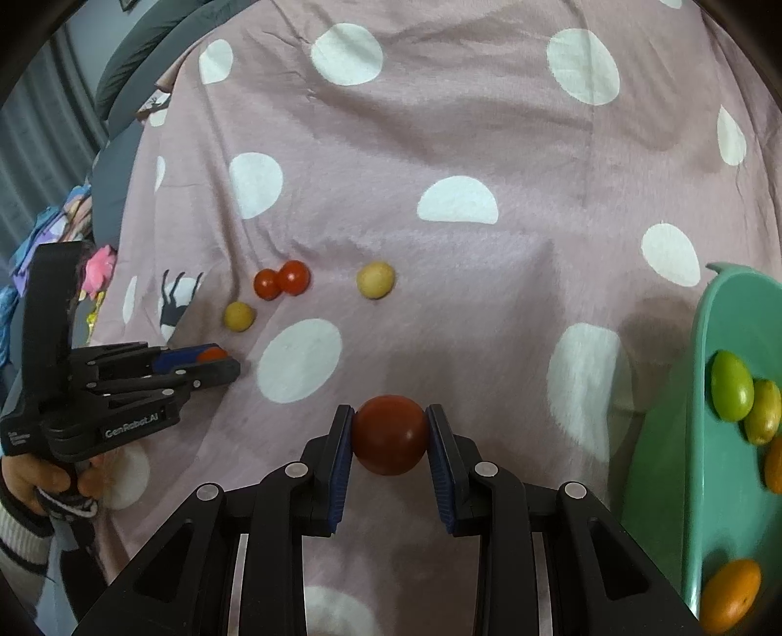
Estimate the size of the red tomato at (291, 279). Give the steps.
Actual size ~ 2.8 cm
Opposite edges: (283, 290), (304, 264)
Apparent size = sqrt((304 - 283)**2 + (290 - 264)**2) = 33 px
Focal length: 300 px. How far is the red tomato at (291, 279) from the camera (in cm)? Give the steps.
Distance = focal length * actual size / apparent size = 300 * 2.8 / 33 = 25.5 cm
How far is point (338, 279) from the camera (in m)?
0.247
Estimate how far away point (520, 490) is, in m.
0.065
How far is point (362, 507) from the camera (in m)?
0.134
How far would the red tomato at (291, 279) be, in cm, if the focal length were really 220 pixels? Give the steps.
Distance = focal length * actual size / apparent size = 220 * 2.8 / 33 = 18.7 cm
